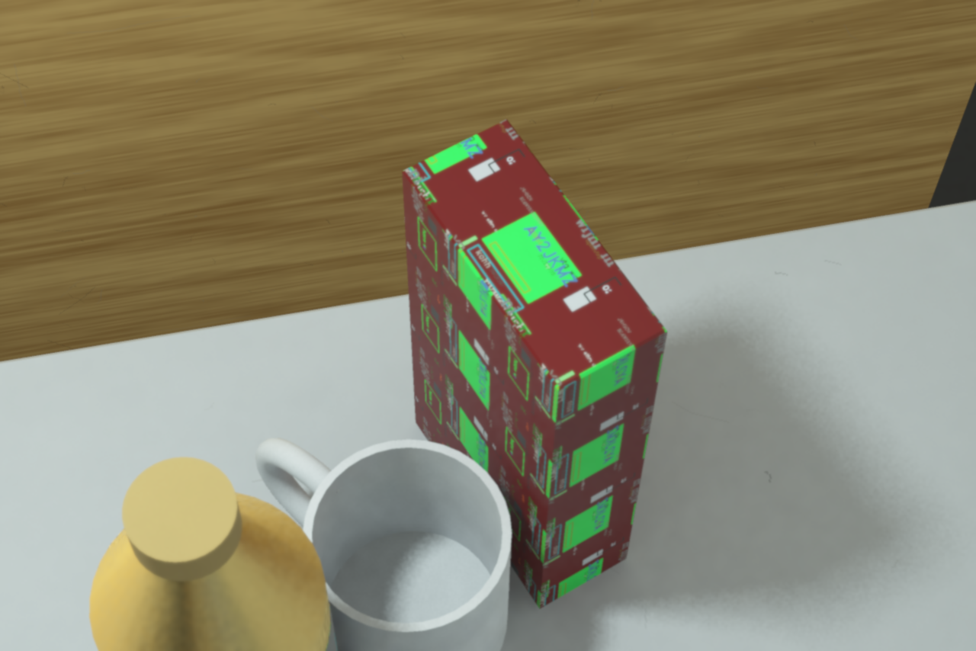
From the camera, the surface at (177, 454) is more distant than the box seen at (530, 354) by 0.173 meters.
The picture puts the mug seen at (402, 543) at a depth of 0.721 meters.
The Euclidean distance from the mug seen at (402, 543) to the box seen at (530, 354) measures 0.174 meters.
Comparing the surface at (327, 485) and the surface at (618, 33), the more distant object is the surface at (618, 33).
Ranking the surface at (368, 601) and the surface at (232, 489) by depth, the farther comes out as the surface at (368, 601).
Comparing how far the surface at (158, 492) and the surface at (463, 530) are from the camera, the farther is the surface at (463, 530).
